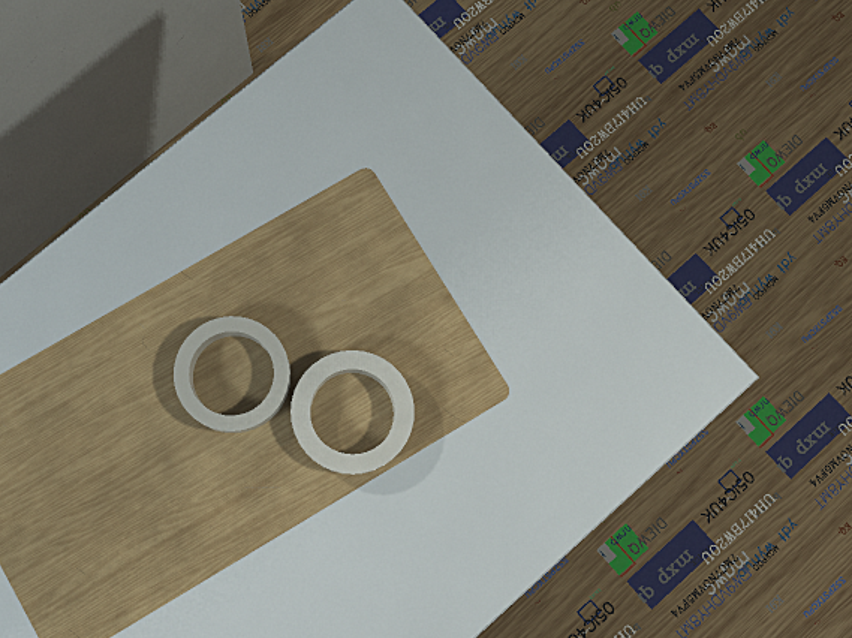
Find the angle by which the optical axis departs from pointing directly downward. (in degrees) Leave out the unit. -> 12
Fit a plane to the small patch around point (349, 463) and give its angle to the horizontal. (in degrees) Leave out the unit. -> 0
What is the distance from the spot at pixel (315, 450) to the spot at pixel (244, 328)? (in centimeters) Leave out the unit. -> 13
